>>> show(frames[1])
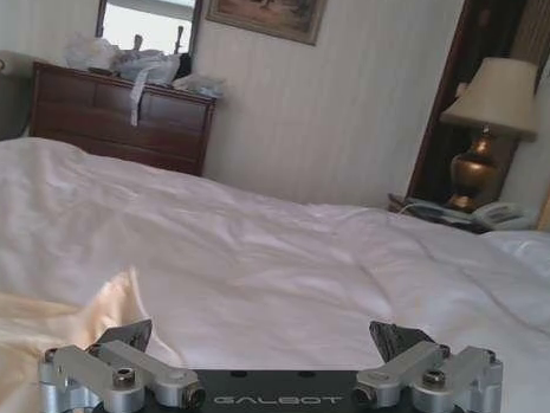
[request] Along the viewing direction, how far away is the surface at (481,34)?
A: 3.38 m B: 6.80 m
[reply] A
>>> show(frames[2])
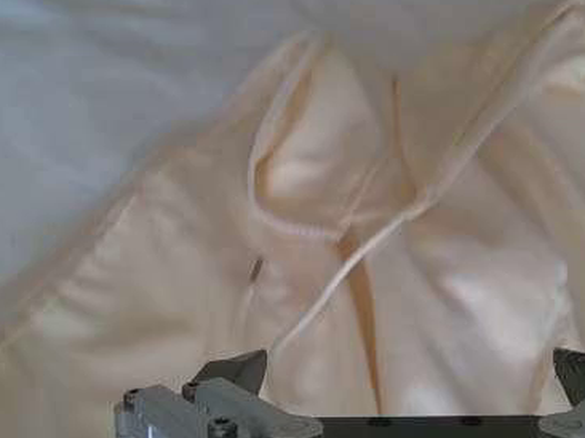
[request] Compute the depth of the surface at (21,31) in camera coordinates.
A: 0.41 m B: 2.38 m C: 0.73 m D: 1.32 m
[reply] A
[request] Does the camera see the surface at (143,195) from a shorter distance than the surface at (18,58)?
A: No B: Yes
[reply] B
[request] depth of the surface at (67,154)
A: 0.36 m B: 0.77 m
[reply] A
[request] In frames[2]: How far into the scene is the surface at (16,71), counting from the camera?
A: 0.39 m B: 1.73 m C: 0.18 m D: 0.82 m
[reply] A
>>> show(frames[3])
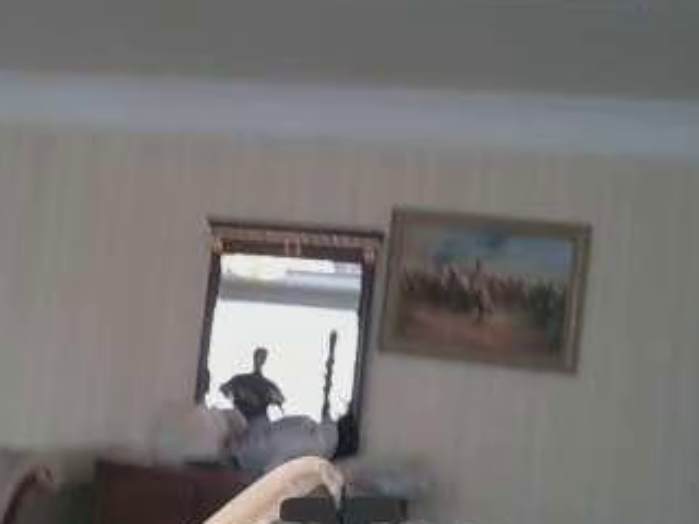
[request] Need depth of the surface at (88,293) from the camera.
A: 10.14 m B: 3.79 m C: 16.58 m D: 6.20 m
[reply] B
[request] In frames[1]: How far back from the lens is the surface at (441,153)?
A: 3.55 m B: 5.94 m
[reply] A
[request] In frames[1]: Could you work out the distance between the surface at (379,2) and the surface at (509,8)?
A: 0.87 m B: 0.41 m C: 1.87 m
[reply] A
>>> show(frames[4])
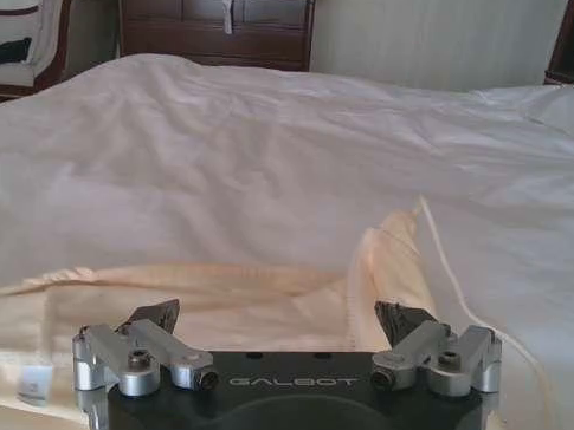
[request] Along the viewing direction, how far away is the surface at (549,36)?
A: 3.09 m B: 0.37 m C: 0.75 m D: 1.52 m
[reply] A
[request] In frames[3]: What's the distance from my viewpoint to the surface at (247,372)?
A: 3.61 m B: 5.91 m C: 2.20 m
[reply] A
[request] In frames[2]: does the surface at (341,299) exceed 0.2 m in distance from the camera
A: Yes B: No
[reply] A
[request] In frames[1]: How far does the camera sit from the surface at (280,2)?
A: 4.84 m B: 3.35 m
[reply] B
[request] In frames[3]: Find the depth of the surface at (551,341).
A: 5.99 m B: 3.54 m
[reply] B
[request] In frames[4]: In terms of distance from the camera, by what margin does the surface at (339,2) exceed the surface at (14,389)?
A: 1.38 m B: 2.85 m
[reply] B
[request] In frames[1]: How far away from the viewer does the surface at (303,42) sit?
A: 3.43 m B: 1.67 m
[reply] A
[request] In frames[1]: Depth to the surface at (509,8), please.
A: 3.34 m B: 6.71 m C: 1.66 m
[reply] A
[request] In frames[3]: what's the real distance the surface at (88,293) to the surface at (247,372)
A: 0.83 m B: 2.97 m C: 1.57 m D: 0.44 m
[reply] A
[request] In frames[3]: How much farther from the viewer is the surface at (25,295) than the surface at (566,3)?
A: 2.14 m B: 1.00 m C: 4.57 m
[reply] B
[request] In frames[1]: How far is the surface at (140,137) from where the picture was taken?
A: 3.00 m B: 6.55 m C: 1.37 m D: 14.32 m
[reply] A
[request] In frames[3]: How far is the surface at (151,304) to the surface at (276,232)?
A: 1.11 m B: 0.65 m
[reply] B
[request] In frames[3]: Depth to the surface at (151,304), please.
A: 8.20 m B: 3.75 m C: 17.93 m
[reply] B
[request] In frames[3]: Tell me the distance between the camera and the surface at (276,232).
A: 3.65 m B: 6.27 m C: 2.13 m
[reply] A
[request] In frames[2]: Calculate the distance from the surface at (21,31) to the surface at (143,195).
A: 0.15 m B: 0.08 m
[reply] A
